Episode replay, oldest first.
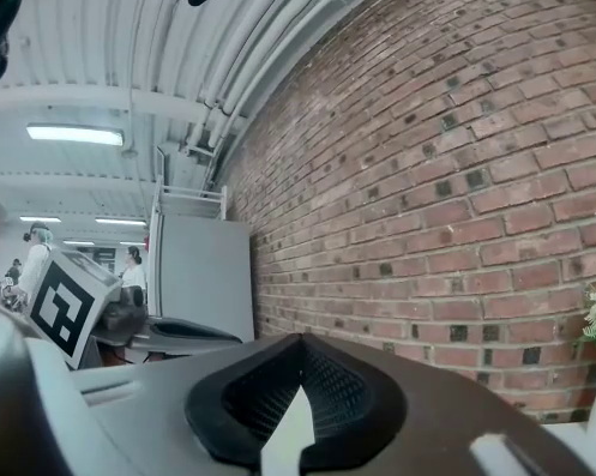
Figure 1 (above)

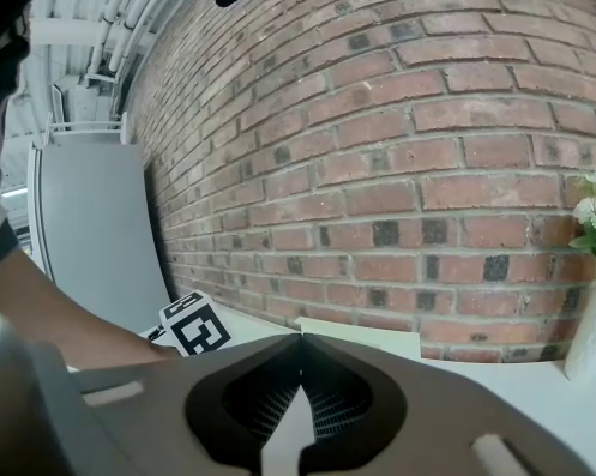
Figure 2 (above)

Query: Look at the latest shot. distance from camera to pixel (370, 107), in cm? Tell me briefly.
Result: It's about 24.9 centimetres away.
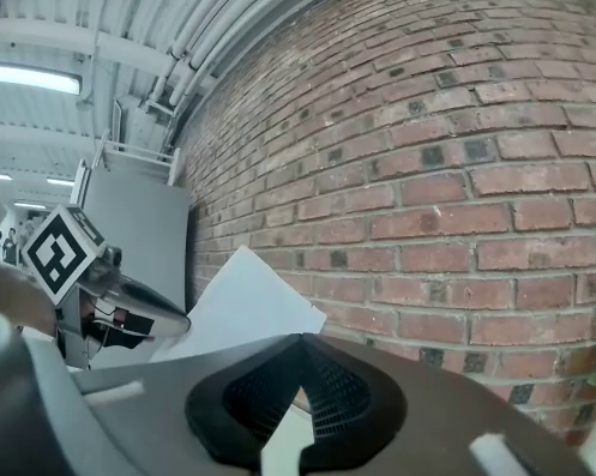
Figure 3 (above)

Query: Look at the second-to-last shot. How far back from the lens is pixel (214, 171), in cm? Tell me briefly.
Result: It's 49.3 centimetres away.
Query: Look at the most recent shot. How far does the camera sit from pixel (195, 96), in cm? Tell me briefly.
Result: Estimated at 144.5 centimetres.
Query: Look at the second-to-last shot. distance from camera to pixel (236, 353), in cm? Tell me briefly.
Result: 7.7 centimetres from the camera.
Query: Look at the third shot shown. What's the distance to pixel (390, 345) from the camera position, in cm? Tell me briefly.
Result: Close to 27.3 centimetres.
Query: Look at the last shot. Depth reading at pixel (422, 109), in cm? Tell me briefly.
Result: It's about 27.2 centimetres away.
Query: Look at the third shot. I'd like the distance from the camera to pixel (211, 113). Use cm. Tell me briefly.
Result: Its depth is about 108.8 centimetres.
